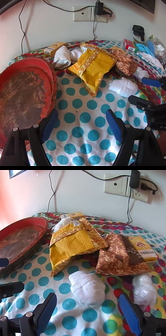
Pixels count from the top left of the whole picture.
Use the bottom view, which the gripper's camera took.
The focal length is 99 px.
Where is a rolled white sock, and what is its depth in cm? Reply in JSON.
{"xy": [86, 289], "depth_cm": 14.3}
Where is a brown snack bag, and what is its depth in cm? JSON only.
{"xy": [118, 255], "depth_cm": 15.6}
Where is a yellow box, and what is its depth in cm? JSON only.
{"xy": [142, 249], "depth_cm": 21.2}
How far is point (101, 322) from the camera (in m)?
0.140
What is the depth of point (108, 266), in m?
0.150
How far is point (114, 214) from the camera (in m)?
0.362
